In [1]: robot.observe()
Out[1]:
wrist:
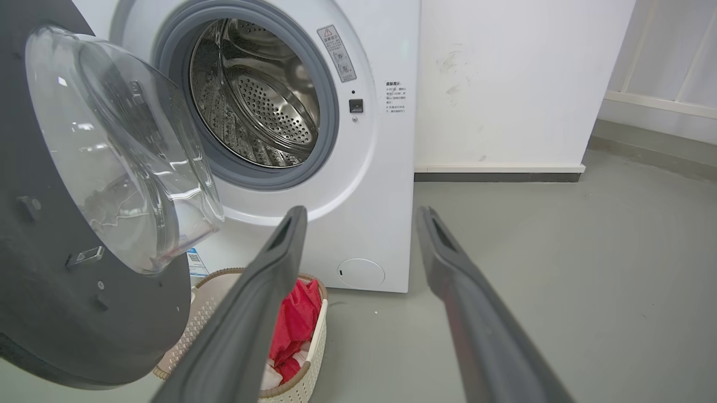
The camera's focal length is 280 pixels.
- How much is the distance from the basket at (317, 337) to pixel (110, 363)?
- ~29.4 cm
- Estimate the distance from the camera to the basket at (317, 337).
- ~45.6 cm
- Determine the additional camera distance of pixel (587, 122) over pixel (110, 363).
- ~74.1 cm
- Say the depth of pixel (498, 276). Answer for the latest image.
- ~73.3 cm
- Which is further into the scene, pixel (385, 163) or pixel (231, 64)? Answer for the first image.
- pixel (231, 64)
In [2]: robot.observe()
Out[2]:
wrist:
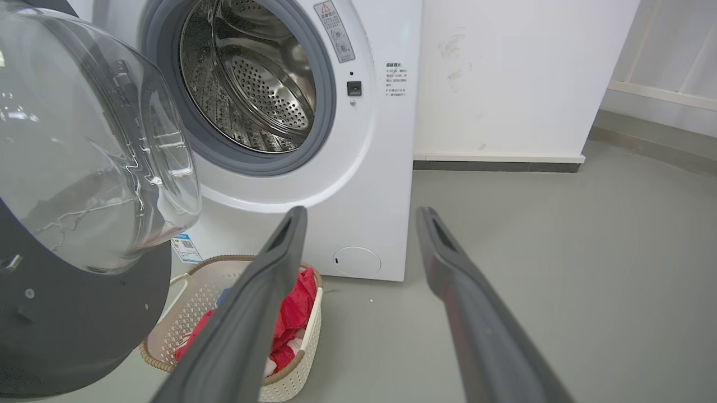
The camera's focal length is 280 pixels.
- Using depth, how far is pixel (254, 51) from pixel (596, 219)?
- ~114.7 cm
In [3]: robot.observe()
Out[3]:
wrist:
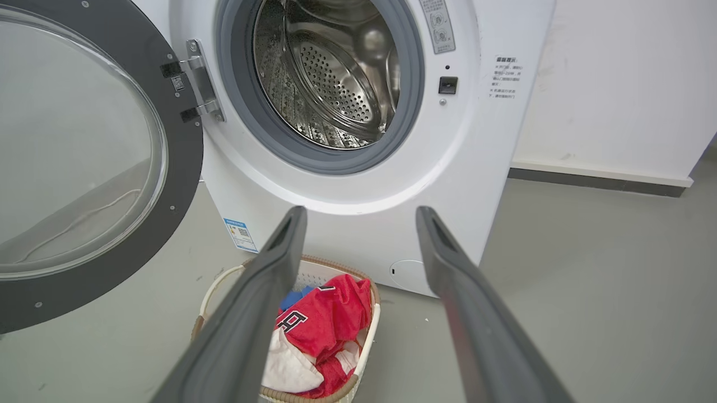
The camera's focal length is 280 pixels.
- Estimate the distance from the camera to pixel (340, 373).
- ~48.7 cm
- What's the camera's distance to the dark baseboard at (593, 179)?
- ~90.8 cm
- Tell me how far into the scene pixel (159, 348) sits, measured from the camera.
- ~59.3 cm
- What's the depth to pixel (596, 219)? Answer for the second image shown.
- ~84.7 cm
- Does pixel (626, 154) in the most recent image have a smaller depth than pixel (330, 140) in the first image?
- no
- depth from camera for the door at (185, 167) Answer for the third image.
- ~48.9 cm
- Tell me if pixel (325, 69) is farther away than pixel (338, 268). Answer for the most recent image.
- yes
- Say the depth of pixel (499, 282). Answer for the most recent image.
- ~66.6 cm
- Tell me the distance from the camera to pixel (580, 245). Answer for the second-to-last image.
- ~76.6 cm
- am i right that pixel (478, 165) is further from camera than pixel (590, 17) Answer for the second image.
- yes
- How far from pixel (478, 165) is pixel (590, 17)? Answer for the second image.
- ~55.3 cm
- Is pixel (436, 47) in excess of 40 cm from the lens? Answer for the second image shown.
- yes
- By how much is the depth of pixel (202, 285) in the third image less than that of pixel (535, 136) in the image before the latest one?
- 28.0 cm
